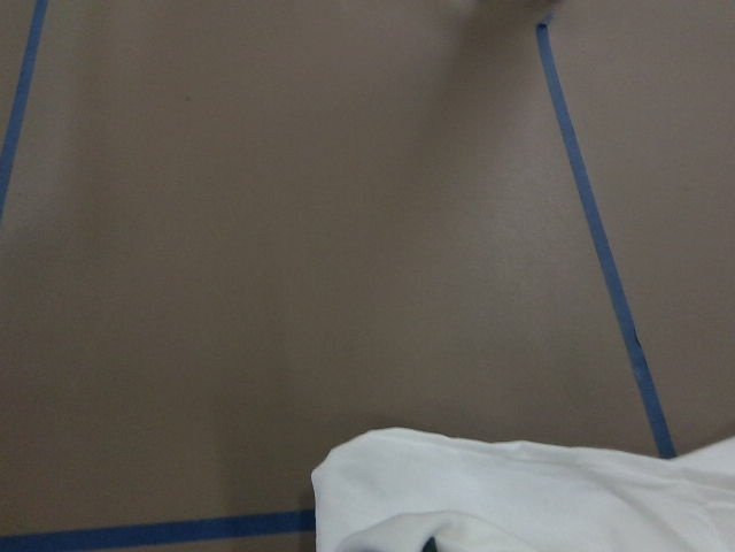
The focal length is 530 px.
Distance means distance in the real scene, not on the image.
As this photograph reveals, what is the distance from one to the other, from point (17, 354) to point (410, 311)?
0.767ft

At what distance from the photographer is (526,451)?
0.964 ft

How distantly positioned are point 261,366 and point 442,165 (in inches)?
7.32

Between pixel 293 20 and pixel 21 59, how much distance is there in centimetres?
20.8

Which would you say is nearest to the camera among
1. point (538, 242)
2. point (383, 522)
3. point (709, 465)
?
point (383, 522)

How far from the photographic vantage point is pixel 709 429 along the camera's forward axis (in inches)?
12.14

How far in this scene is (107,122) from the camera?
0.381 meters

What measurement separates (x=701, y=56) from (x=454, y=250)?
27.6 centimetres

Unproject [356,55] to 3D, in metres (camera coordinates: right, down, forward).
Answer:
(-0.009, -0.173, 0.415)

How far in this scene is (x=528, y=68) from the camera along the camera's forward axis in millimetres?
415

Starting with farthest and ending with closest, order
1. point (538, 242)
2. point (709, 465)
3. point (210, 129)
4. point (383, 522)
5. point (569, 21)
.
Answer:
point (569, 21), point (210, 129), point (538, 242), point (709, 465), point (383, 522)

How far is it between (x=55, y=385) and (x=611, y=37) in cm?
47.3

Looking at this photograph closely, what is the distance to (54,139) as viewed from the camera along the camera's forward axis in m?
0.373

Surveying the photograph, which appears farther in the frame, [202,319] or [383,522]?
[202,319]

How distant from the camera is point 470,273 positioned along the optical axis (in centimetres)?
34.4

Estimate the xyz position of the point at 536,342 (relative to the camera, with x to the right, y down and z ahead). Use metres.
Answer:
(0.103, 0.038, 0.326)

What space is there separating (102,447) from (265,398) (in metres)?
0.091

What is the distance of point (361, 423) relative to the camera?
0.992 ft

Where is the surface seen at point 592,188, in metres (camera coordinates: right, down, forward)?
(0.157, -0.064, 0.374)

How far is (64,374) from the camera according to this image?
1.012 ft

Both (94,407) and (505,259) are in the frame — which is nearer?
(94,407)

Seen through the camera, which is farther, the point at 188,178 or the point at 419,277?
the point at 188,178

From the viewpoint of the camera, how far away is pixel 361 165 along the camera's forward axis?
374 millimetres
